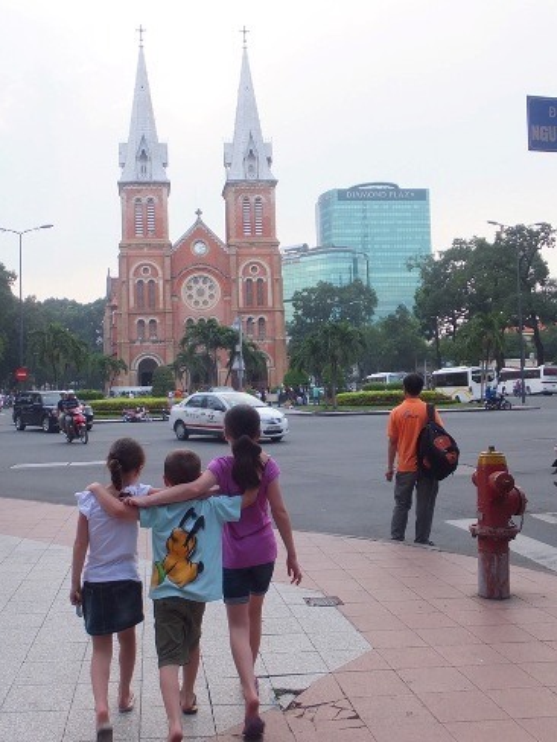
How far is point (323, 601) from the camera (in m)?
6.316
